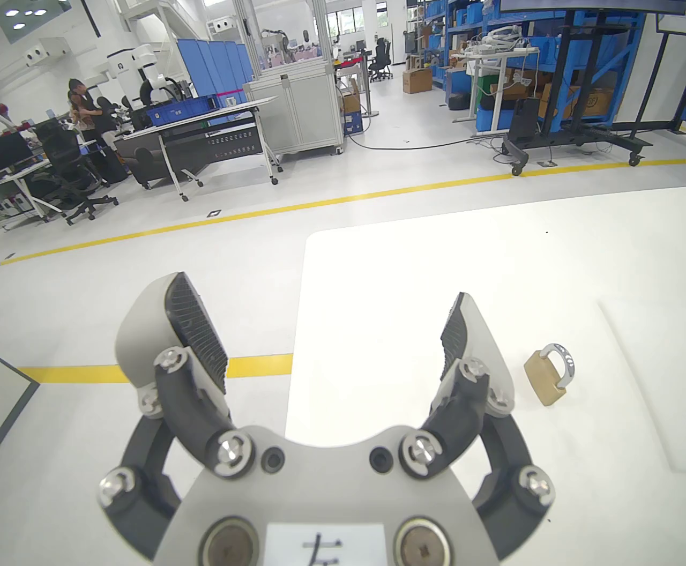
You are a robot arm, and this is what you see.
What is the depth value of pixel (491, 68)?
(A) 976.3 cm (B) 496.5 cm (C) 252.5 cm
C
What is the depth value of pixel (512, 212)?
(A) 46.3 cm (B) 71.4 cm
A
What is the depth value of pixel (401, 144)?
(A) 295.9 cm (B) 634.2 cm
A
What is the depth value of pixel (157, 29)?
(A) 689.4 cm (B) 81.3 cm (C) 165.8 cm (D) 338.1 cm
D
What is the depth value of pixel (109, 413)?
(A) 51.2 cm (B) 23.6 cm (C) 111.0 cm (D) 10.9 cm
C
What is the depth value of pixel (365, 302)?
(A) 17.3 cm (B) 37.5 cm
B
